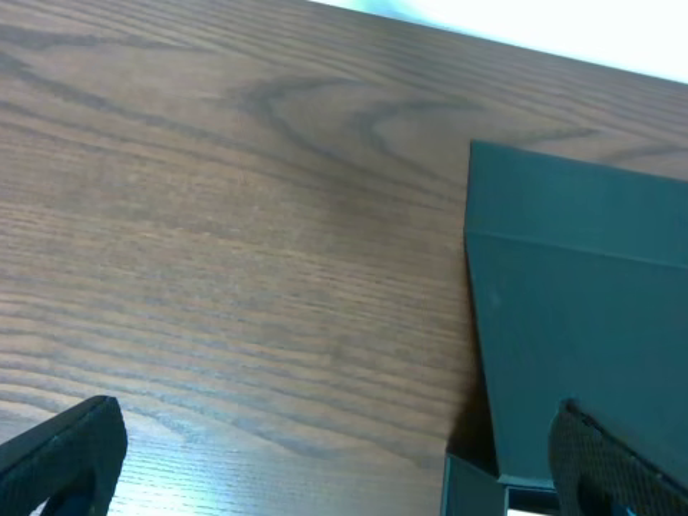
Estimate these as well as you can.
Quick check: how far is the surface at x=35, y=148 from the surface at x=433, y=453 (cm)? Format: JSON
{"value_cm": 36.0}
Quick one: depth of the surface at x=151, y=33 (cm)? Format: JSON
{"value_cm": 35.8}
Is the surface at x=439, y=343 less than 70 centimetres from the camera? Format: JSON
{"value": true}
